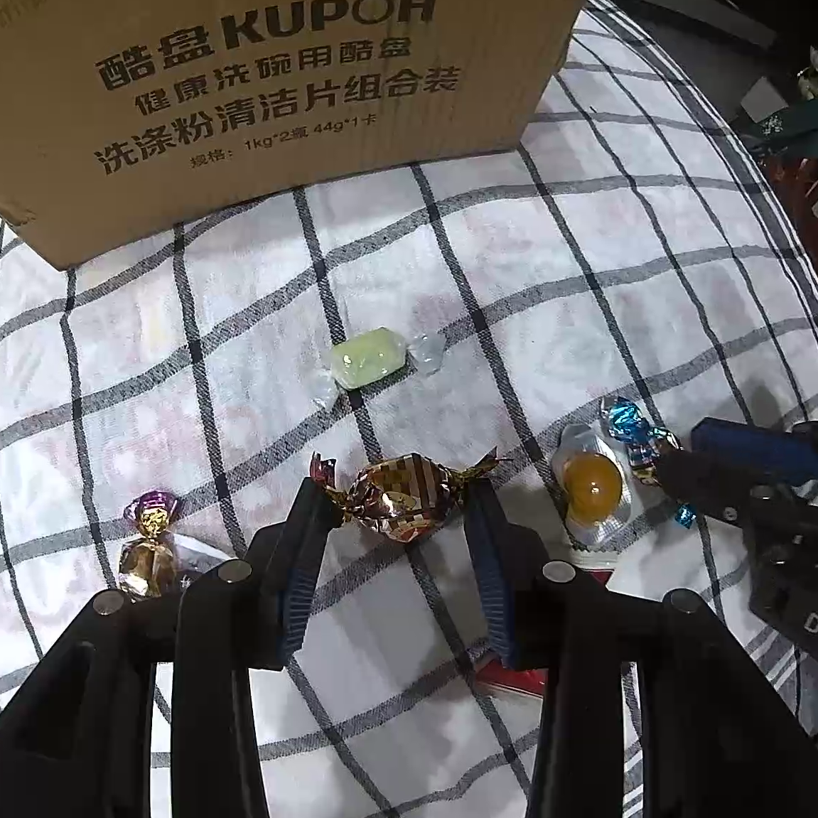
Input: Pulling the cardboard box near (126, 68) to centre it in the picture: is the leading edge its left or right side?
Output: right
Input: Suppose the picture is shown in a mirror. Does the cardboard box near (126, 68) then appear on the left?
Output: no
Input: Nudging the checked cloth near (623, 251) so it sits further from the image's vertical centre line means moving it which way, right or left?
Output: right
